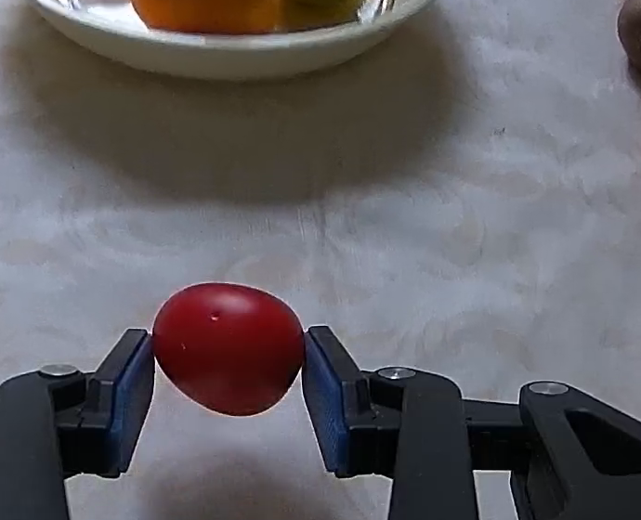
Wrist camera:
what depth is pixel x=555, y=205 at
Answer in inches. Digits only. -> 10
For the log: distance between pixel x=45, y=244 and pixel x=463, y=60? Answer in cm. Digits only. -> 19
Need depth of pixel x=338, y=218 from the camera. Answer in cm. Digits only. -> 22
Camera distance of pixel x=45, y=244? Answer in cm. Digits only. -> 20
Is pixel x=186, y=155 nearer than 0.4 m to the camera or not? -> Yep.
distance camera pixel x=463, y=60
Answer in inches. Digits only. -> 11
